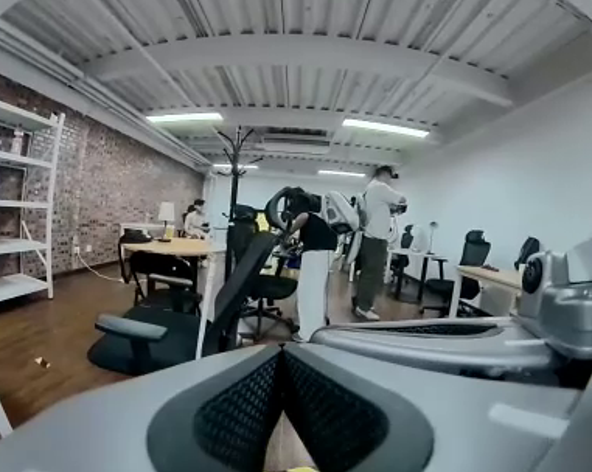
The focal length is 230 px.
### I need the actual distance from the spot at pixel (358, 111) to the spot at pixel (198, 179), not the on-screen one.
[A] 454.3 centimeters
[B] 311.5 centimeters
[A] 454.3 centimeters

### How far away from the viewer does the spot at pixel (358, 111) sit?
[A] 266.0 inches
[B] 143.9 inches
[B] 143.9 inches

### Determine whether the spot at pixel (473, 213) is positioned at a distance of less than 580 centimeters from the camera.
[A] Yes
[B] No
[A] Yes

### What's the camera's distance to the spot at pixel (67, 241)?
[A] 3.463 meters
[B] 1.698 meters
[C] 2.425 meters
[C] 2.425 meters

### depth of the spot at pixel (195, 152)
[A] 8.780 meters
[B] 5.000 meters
[B] 5.000 meters

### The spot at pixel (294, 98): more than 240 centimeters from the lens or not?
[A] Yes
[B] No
[A] Yes

